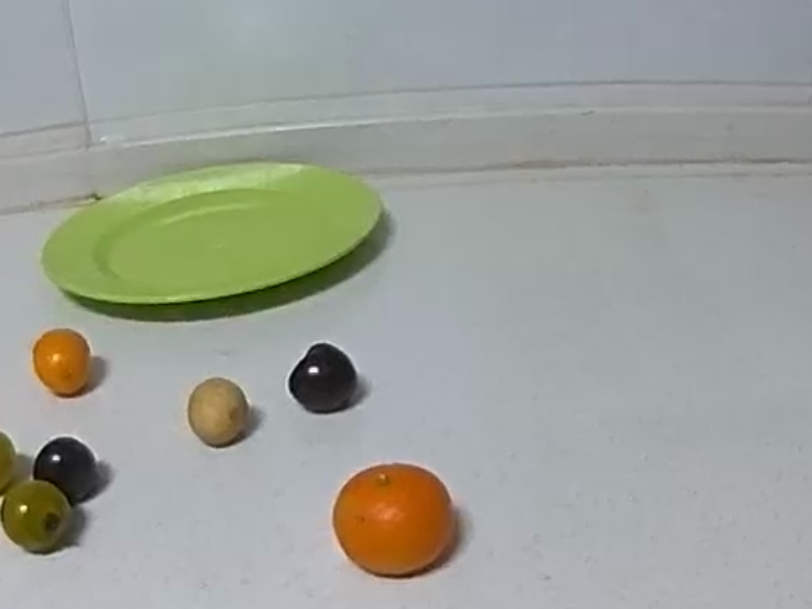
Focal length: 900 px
Prompt: Distance between the green fruit near x=38, y=511 and the green plate near x=200, y=235 please
[A] 25.0 inches [B] 11.8 inches [C] 17.2 inches [D] 8.1 inches
Response: [B]

Prompt: What does the big round orange near x=395, y=519 measure across?
[A] 3.1 inches [B] 0.9 inches [C] 6.0 inches [D] 1.6 inches
Response: [D]

Prompt: ok so the big round orange near x=395, y=519 and the dark fruit near x=322, y=380, which one is further away from the camera in this shot
[A] the big round orange [B] the dark fruit
Response: [B]

